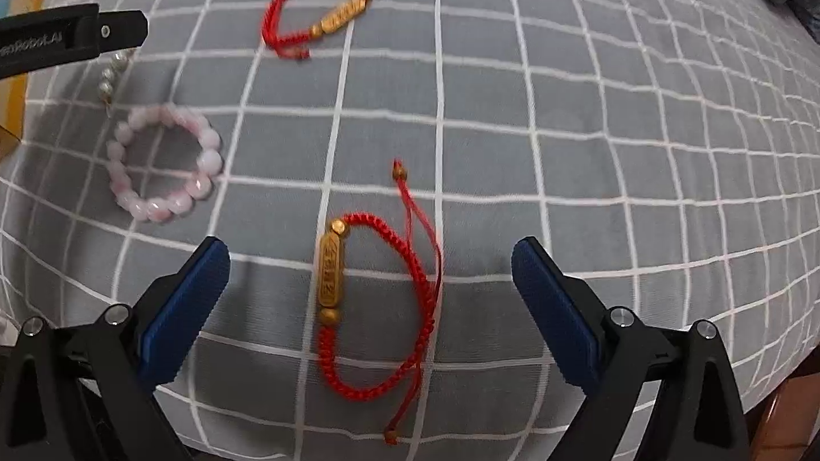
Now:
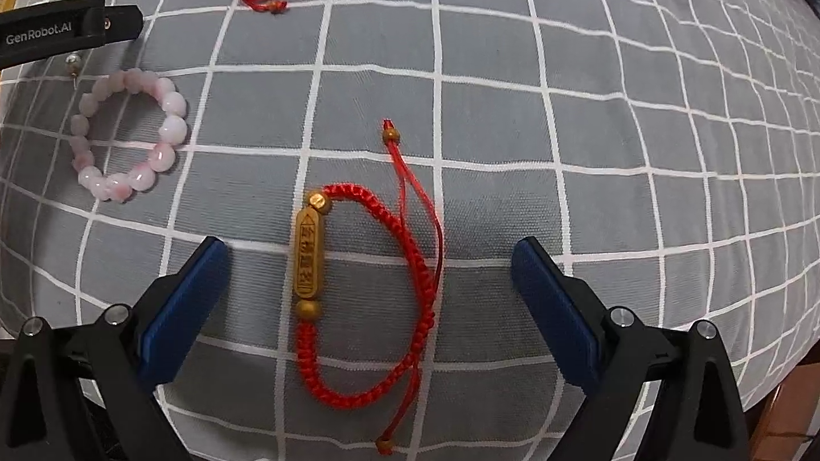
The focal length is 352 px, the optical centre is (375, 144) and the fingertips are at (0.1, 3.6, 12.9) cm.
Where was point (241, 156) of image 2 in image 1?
[270, 187]
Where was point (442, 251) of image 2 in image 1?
[441, 270]
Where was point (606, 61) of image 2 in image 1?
[590, 103]
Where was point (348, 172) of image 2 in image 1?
[364, 203]
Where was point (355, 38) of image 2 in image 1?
[369, 86]
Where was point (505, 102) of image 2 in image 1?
[498, 143]
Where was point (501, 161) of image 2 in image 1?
[493, 194]
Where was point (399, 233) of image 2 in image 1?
[406, 254]
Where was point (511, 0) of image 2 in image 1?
[506, 51]
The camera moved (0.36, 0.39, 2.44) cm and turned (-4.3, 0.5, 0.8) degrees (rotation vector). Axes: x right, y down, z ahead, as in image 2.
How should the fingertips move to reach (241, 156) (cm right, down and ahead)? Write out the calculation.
In image 1: (270, 187)
Lens distortion: too large to triangulate
Depth by eye ≈ 12.7 cm
Right of the camera ≈ -5.1 cm
Down from the camera ≈ 0.4 cm
Offset = (right, down, depth) - fingertips = (-5.1, 0.4, 12.7) - (0.1, 3.6, 12.9) = (-5.2, -3.2, -0.2) cm
Between the fingers? no
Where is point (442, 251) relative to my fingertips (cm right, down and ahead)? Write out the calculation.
In image 1: (441, 270)
Lens distortion: too large to triangulate
Depth by eye ≈ 11.3 cm
Right of the camera ≈ 2.3 cm
Down from the camera ≈ 3.6 cm
Offset = (right, down, depth) - fingertips = (2.3, 3.6, 11.3) - (0.1, 3.6, 12.9) = (2.2, 0.0, -1.6) cm
Between the fingers? maybe
